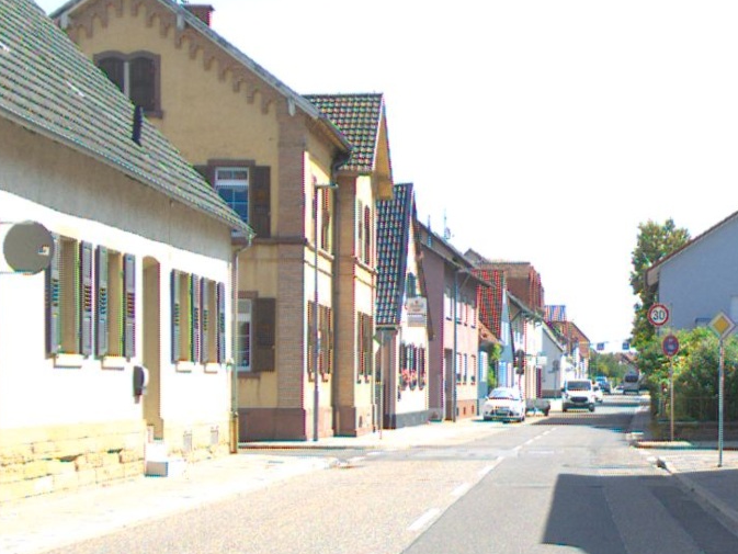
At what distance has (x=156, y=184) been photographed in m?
28.1

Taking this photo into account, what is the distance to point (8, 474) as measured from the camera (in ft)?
72.7

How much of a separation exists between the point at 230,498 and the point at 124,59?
24088mm

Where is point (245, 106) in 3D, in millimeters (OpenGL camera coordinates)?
(-3155, 4198, -47399)

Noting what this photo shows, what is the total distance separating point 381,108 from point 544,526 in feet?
123

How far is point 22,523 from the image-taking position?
65.8ft

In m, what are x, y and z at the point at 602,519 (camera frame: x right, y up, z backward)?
(2.70, -2.69, -20.40)

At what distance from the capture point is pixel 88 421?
26.0 m

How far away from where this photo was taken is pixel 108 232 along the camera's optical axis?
88.8 feet

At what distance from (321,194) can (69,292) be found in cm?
2548

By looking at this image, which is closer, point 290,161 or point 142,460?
point 142,460

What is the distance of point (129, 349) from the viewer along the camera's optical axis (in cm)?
2821

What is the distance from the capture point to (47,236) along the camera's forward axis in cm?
2099

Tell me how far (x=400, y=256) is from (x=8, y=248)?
1770 inches

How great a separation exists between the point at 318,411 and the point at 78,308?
21597mm

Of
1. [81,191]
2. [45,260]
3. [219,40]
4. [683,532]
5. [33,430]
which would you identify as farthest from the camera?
[219,40]

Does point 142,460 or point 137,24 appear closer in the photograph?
point 142,460

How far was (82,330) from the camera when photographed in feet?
84.1

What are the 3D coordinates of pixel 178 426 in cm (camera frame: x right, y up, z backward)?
(-326, -247, -3136)

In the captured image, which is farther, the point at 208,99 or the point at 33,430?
the point at 208,99

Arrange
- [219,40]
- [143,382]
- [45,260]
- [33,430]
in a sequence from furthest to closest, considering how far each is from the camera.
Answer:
[219,40]
[143,382]
[33,430]
[45,260]

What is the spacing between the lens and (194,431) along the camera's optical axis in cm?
3275

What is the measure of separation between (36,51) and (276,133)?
17044 mm
